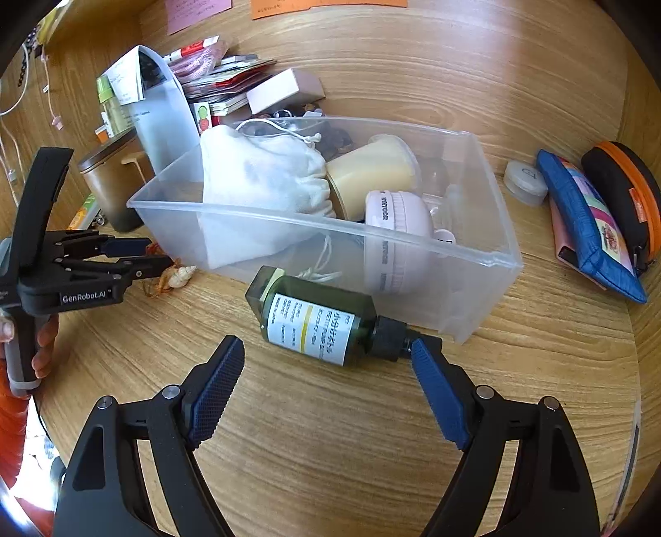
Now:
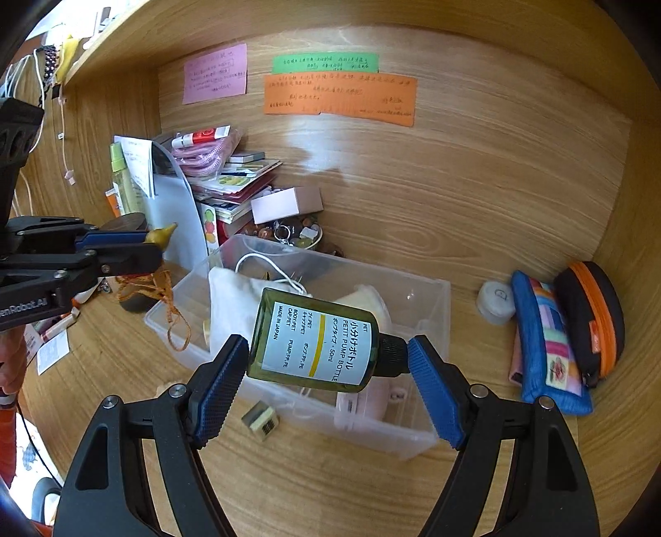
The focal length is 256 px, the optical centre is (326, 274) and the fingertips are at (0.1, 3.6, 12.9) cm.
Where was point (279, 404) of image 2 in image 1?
[290, 267]
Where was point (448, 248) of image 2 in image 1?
[465, 125]
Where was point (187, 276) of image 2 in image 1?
[179, 158]
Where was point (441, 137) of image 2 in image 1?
[441, 15]
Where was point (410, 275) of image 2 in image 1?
[431, 127]
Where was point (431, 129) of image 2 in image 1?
[428, 9]
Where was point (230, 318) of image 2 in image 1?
[226, 172]
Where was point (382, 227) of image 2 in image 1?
[391, 107]
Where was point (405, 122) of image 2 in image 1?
[400, 4]
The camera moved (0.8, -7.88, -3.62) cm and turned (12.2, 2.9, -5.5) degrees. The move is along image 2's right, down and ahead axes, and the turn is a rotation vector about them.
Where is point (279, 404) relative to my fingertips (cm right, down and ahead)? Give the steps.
In image 1: (290, 267)
Lens distortion: too large to triangulate
Depth by eye ≈ 16.7 cm
Right of the camera ≈ -3.4 cm
Down from the camera ≈ 9.5 cm
Offset = (right, down, depth) − fingertips = (-3.4, 9.5, 16.7) − (0.1, 3.6, 12.9) = (-3.5, 5.9, 3.8) cm
Between the fingers? no
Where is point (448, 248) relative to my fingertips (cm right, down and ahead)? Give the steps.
In image 1: (465, 125)
Lens distortion: too large to triangulate
Depth by eye ≈ 32.5 cm
Right of the camera ≈ 17.0 cm
Down from the camera ≈ -3.6 cm
Offset = (right, down, depth) − fingertips = (17.0, -3.6, 32.5) − (0.1, 3.6, 12.9) = (16.9, -7.2, 19.6) cm
Between the fingers? no
